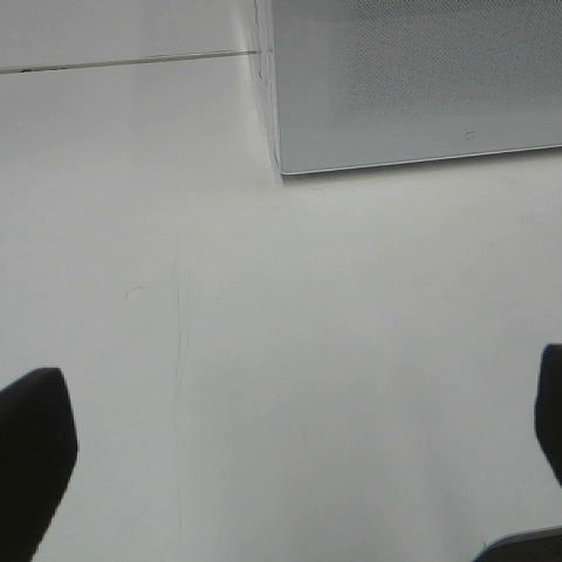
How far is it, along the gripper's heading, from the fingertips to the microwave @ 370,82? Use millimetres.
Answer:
The microwave @ 370,82: 372 mm.
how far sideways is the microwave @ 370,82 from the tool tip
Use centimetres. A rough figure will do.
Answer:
Around 6 cm right.
